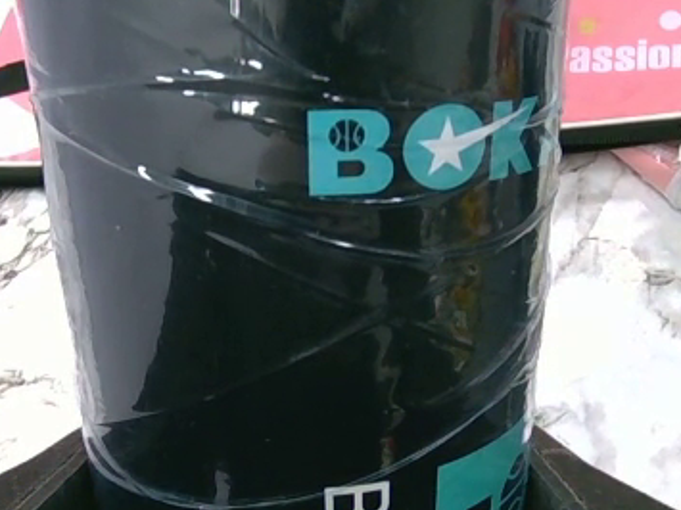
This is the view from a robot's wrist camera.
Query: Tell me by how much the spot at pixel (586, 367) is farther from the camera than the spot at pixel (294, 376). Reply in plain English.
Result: Roughly 25.4 cm farther from the camera.
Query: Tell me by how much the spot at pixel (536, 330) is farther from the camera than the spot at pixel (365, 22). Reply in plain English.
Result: Roughly 2.8 cm farther from the camera.
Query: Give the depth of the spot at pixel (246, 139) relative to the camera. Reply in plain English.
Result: It's about 7.6 cm away.
